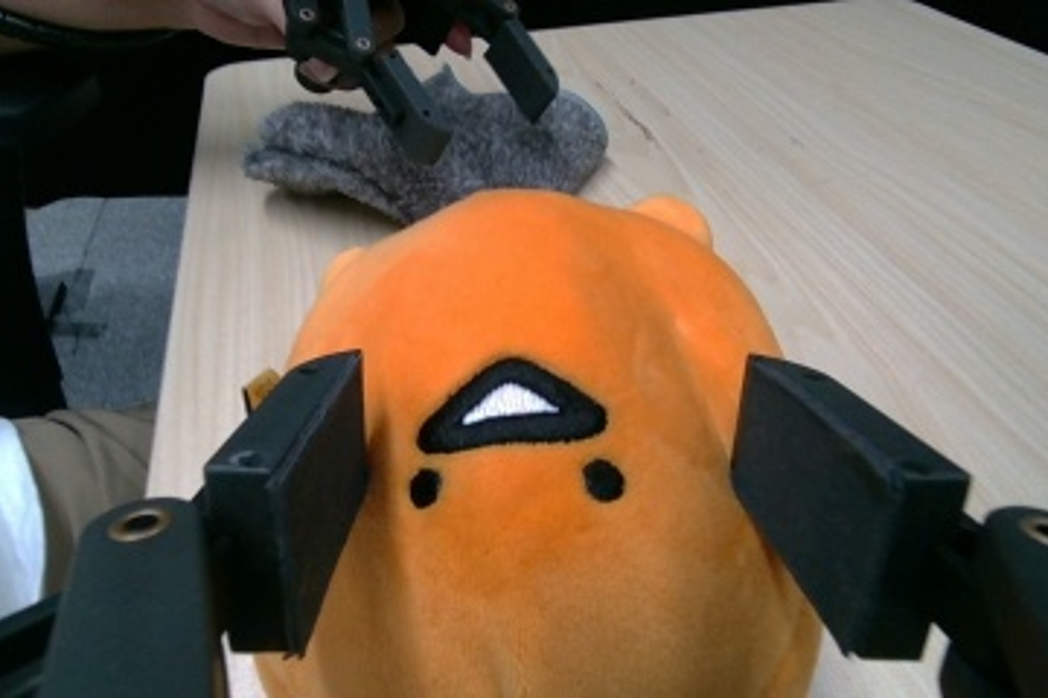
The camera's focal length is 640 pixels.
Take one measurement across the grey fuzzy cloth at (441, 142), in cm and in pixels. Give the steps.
Real span ≈ 17.8 cm
Opposite edges: (258, 178), (596, 112)
Apparent span = √((596 - 258)² + (178 - 112)²) = 344 px
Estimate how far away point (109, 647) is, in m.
0.048
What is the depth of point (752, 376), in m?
0.089
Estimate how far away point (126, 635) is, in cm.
4.9
